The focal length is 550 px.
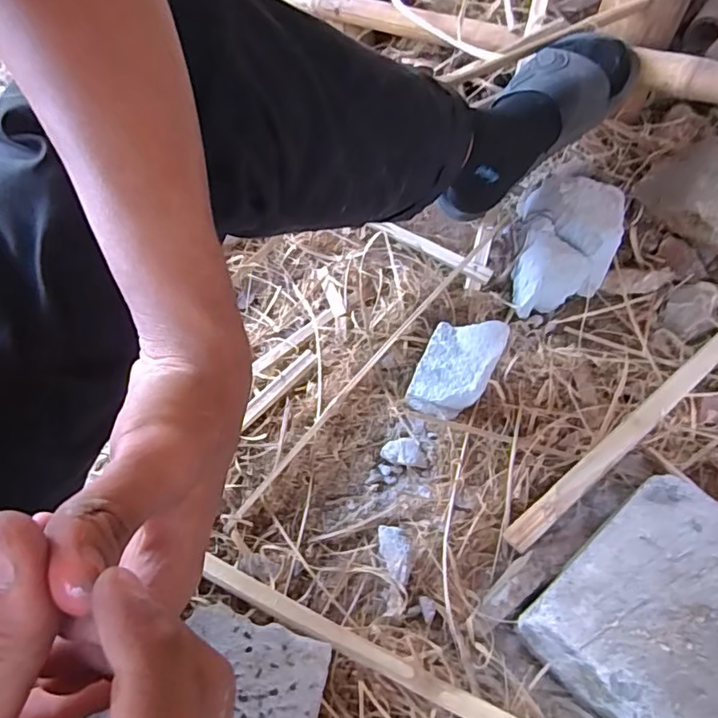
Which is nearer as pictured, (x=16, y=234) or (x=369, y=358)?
(x=16, y=234)

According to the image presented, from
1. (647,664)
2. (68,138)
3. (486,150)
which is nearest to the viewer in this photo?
(68,138)

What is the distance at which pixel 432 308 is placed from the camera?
0.69m

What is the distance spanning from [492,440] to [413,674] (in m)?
0.25

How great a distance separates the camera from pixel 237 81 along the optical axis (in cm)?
29.6

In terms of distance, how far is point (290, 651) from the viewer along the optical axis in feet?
1.38

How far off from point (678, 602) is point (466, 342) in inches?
11.89

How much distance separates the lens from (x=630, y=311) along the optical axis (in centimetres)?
71.2

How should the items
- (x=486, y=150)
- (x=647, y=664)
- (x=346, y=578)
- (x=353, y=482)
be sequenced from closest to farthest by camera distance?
(x=647, y=664) → (x=346, y=578) → (x=353, y=482) → (x=486, y=150)

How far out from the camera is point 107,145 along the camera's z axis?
217 mm

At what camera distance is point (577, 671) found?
1.434 feet

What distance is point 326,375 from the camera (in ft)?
2.04

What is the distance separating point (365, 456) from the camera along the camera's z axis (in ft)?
1.92

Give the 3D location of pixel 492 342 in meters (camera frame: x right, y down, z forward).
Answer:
(0.140, -0.015, 0.586)

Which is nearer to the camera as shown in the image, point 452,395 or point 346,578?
point 346,578

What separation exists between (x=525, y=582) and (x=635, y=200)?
1.905 ft

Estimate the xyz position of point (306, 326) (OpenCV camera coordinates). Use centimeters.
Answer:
(-6.5, -3.6, 65.5)

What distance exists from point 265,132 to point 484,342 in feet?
1.14

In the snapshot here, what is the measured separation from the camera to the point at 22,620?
119mm

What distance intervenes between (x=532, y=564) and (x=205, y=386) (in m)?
0.39

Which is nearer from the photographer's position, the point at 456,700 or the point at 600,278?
the point at 456,700

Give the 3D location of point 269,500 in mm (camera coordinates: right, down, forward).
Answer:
(-93, 148, 548)

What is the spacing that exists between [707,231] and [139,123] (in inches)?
28.85
